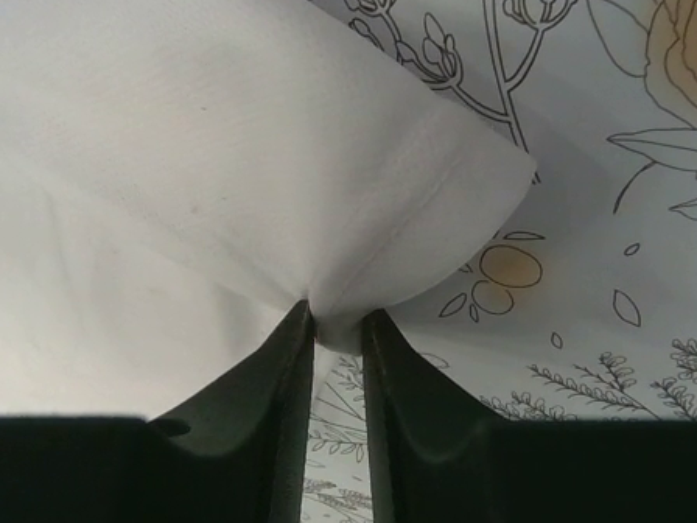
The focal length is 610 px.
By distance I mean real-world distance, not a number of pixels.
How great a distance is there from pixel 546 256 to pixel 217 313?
3.73 inches

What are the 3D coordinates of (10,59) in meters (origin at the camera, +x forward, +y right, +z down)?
(0.137, -0.078, -0.047)

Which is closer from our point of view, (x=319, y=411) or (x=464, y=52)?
(x=464, y=52)

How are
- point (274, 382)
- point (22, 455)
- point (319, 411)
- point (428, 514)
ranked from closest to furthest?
point (22, 455) → point (428, 514) → point (274, 382) → point (319, 411)

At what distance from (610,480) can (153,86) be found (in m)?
0.119

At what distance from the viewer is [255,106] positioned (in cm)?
12.1

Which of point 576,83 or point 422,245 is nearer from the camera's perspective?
point 576,83

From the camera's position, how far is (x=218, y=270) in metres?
0.159

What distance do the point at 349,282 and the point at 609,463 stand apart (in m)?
0.102

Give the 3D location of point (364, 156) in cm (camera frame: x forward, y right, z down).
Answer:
(11.7, 0.3, -2.0)

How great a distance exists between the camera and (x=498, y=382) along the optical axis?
15.1 centimetres

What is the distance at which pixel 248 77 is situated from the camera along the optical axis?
0.117 m

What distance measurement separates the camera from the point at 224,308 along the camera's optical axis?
17.3 centimetres

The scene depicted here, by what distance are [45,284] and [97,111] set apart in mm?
87

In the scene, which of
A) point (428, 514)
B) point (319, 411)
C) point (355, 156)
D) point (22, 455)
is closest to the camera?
point (22, 455)

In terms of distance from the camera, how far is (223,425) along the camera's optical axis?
76 millimetres

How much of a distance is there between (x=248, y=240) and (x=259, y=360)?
4.7cm

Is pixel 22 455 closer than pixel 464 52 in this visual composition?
Yes

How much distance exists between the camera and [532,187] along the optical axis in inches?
4.53

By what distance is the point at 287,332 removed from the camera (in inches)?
4.72

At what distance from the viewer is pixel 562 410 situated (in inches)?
5.88

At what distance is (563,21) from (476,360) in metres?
0.083

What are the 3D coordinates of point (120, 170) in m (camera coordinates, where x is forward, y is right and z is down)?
(0.146, -0.055, -0.022)
